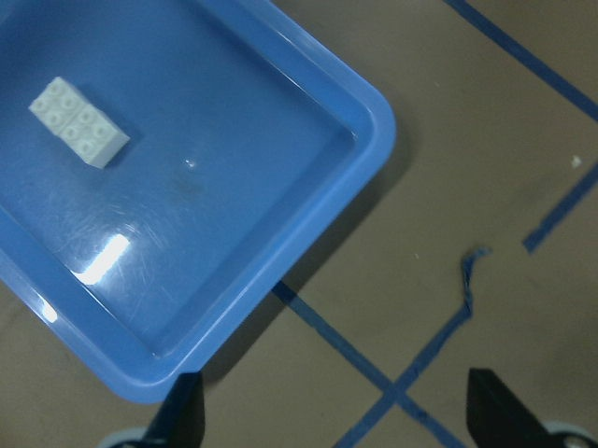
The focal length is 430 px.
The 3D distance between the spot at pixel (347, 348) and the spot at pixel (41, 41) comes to 33.5 centimetres.
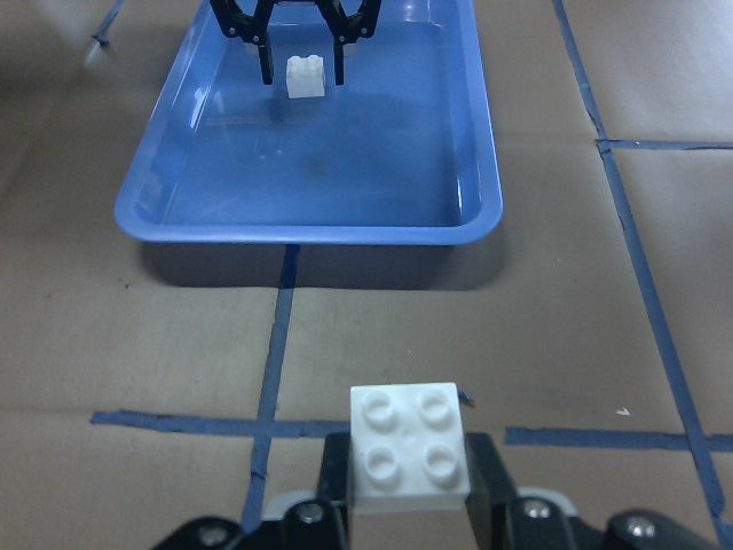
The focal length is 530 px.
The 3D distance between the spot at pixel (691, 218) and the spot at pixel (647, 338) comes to 11.5 centimetres.
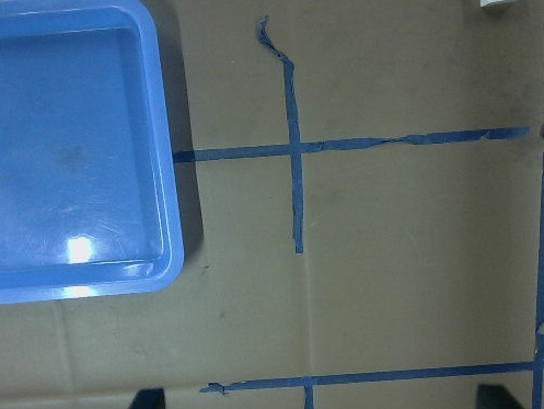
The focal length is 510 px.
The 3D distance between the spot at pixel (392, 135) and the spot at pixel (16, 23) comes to 34.1 centimetres.
